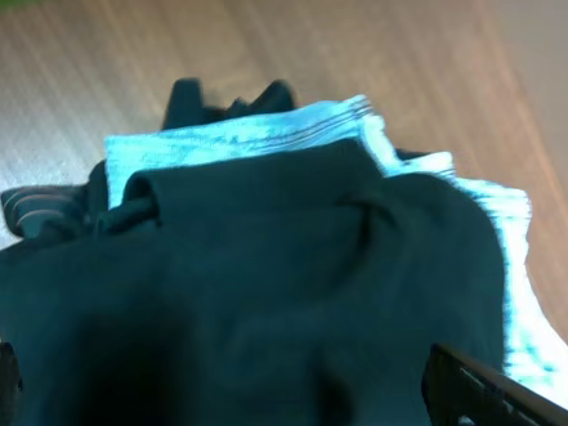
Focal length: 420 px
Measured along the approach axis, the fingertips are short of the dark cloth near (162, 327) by 9.7 cm.
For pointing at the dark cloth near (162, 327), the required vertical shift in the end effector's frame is down.
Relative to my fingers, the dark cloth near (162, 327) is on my left.
